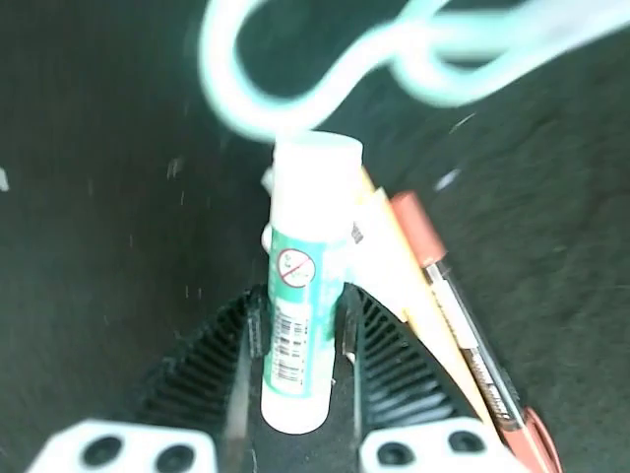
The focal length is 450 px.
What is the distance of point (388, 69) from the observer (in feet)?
0.534

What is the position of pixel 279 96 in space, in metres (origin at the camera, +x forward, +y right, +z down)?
(0.162, -0.012, -0.049)

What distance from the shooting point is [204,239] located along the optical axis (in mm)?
170

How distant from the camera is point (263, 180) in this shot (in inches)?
6.59

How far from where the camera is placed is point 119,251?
0.553 feet

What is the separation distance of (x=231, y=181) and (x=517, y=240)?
114mm

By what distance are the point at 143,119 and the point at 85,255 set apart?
0.181ft

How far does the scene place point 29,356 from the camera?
173 millimetres

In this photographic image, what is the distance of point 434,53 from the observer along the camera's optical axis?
16.3 cm

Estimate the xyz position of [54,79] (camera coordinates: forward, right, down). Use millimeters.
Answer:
(156, -89, -52)

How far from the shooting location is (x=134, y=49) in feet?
0.512

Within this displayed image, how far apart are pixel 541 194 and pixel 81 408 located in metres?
0.200

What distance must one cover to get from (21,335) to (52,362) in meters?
0.015

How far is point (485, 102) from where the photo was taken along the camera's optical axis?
0.168 metres
